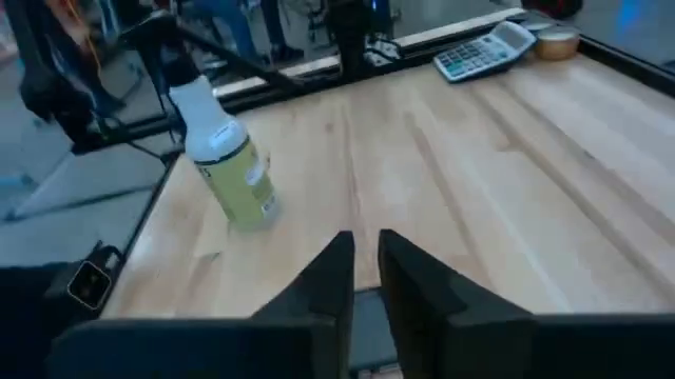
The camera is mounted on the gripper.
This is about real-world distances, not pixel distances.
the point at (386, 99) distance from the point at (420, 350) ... 0.561 metres.
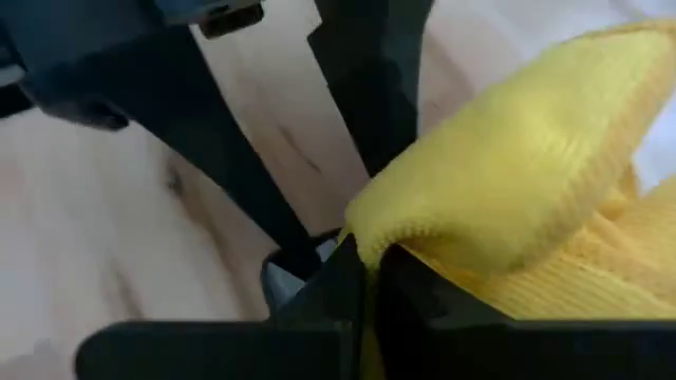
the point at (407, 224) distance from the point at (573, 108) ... 0.047 metres.
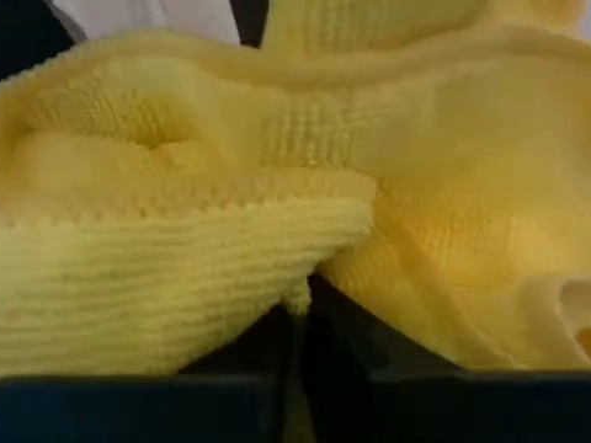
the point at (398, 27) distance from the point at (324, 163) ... 0.042 metres.
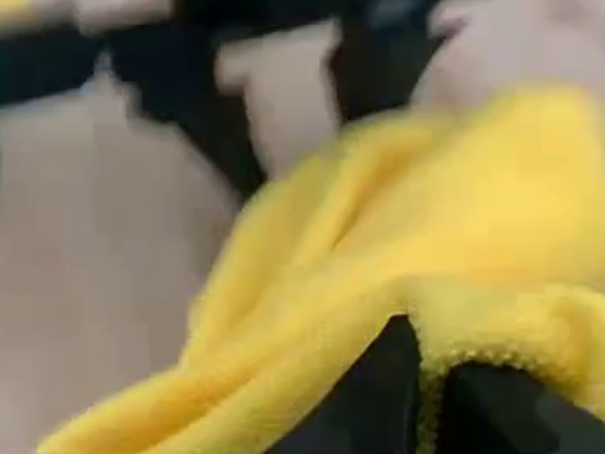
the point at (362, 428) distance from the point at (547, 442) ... 0.020 metres.
